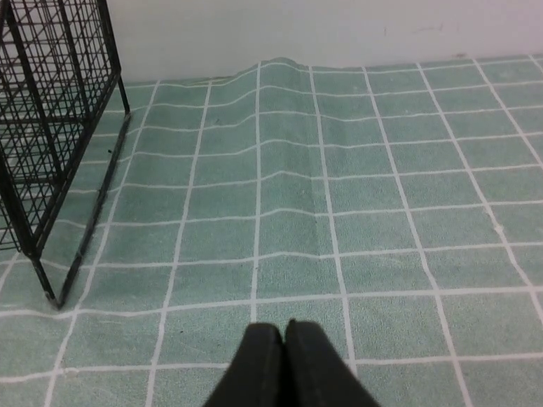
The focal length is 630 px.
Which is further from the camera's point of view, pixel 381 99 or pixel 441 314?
pixel 381 99

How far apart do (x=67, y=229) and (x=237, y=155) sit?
0.488 ft

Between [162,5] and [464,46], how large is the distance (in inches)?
11.83

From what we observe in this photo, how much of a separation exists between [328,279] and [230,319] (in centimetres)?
6.6

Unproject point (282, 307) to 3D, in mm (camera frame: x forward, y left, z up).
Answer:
(374, -6, -61)

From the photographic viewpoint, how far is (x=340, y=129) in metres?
0.547

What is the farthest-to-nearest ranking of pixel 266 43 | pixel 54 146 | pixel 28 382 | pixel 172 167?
pixel 266 43
pixel 172 167
pixel 54 146
pixel 28 382

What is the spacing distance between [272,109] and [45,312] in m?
0.271

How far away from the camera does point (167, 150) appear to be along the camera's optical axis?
535 mm

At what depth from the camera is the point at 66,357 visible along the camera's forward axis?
350 millimetres

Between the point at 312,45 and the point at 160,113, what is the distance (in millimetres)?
168

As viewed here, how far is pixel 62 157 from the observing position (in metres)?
0.435

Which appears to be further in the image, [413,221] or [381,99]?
[381,99]

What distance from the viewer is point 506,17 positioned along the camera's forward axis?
61.9 centimetres

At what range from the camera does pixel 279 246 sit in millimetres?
418

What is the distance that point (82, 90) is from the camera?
0.482 metres

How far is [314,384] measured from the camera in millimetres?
90

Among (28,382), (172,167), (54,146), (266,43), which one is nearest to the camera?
(28,382)

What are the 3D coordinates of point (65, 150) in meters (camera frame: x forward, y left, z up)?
(0.449, 0.146, 0.037)

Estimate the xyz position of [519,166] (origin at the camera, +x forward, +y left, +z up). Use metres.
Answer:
(0.483, -0.186, 0.028)

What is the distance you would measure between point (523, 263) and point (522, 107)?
0.214 meters

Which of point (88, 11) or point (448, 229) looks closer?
point (448, 229)

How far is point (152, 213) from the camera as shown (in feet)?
1.512
